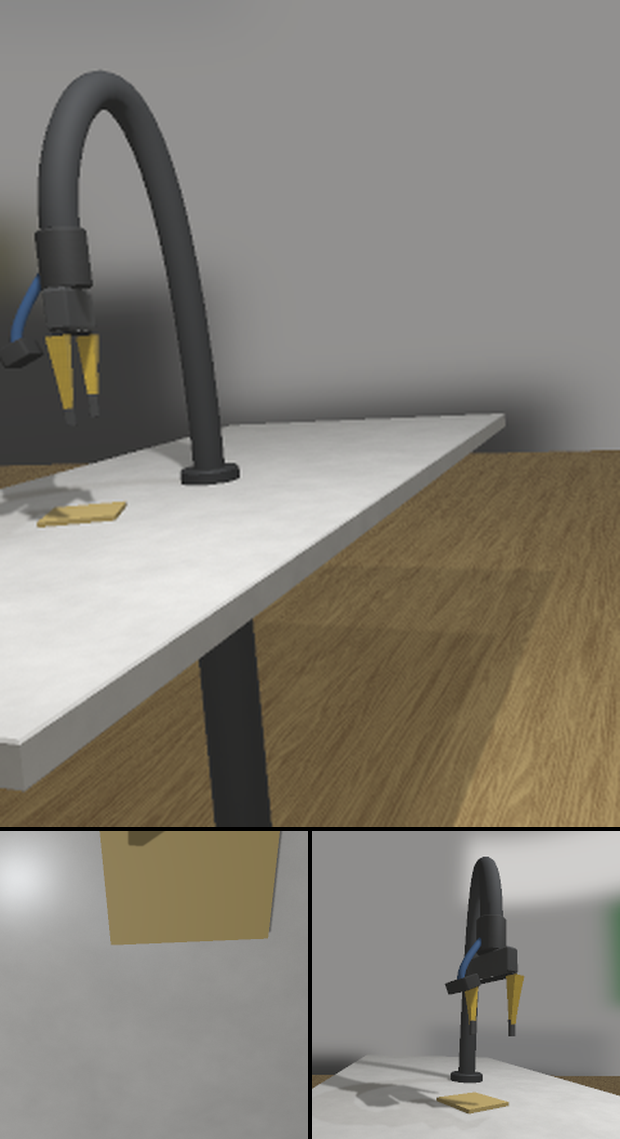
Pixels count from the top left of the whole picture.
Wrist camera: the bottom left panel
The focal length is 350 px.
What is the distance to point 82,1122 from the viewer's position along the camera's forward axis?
0.31m

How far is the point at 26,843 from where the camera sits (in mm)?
187

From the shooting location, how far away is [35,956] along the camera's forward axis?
0.23 m

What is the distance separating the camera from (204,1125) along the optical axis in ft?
1.03

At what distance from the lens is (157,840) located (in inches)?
7.16

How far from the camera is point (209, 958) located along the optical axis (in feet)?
0.75

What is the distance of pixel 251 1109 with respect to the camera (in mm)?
303

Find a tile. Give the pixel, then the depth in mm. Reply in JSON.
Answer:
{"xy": [190, 851], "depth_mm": 186}

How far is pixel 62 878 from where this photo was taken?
198 millimetres
